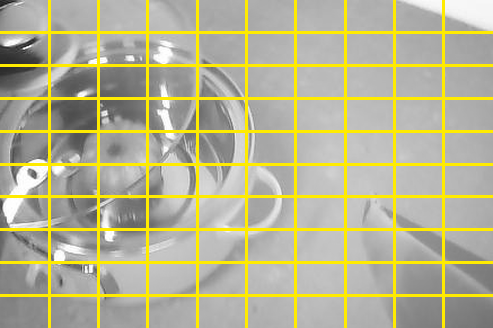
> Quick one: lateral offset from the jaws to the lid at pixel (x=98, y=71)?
The side offset from the fingertips to the lid at pixel (x=98, y=71) works out to 9.0 centimeters left.
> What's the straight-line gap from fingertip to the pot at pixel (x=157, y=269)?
The distance separating the pot at pixel (x=157, y=269) from the fingertips is 30.5 centimeters.
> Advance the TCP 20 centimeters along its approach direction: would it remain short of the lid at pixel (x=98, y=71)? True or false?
True.
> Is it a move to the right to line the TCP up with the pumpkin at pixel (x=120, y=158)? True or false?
False.
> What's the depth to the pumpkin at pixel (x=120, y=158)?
The distance from the camera to the pumpkin at pixel (x=120, y=158) comes out to 47.4 centimeters.
